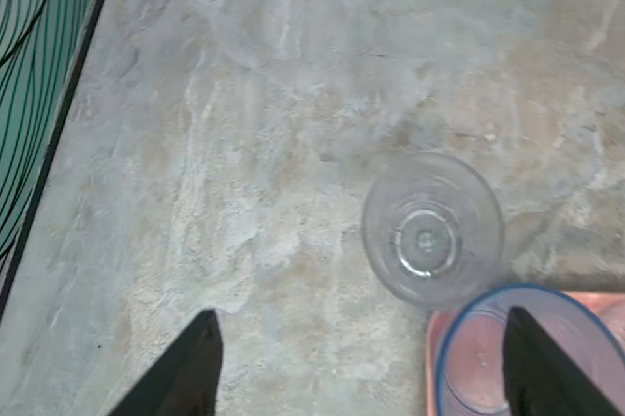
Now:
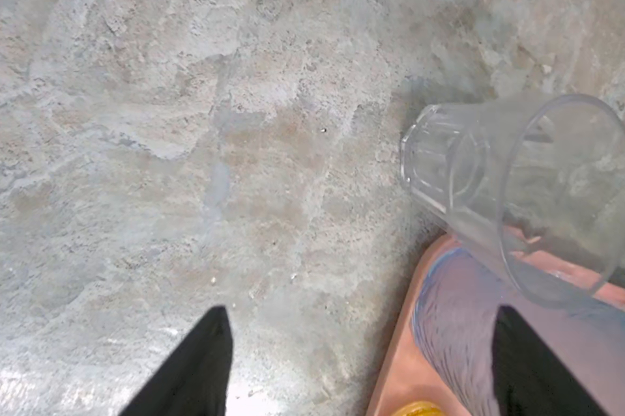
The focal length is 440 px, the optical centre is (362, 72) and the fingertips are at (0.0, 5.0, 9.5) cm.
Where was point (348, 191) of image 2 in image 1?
[356, 294]
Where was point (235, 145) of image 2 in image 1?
[270, 289]
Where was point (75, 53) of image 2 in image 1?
[180, 270]
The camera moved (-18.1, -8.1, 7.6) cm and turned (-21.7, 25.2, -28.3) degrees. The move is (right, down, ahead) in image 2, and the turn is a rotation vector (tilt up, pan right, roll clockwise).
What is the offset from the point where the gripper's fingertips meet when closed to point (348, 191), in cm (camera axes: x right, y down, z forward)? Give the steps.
Match in image 1: (356, 294)
Lens distortion: small
Corrected for the turn = (356, 294) rotated by (21.7, -25.2, 28.3) degrees = (92, 53)
Shift in x = 92 - 348 = -256 px
Pixels from centre = 92 - 362 = -270 px
Depth = (focal length × move right - pixels from centre × move ahead) / shift = (440 × (-18.1) - (-270) × 7.6) / (-256) = (-7964 - (-2052)) / (-256) = -5912 / (-256) = 23.1 cm
Right of the camera ≈ -0.7 cm
Down from the camera ≈ 5.8 cm
Offset = (right, down, depth) - fingertips = (-0.7, 5.8, 23.1) - (0.0, 5.0, 9.5) = (-0.7, 0.8, 13.6) cm
Would the fingertips close on that exact spot? no
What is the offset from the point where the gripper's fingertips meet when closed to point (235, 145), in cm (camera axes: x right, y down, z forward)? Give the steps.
Match in image 1: (270, 289)
Lens distortion: small
Corrected for the turn = (270, 289) rotated by (21.7, -25.2, 28.3) degrees = (-16, 10)
Shift in x = -16 - 235 = -251 px
Pixels from centre = -16 - 362 = -378 px
Depth = (focal length × move right - pixels from centre × move ahead) / shift = (440 × (-18.1) - (-378) × 7.6) / (-251) = (-7964 - (-2872.8)) / (-251) = -5091.2 / (-251) = 20.3 cm
Right of the camera ≈ -5.9 cm
Down from the camera ≈ 3.2 cm
Offset = (right, down, depth) - fingertips = (-5.9, 3.2, 20.3) - (0.0, 5.0, 9.5) = (-5.9, -1.8, 10.8) cm
Would the fingertips close on that exact spot? no
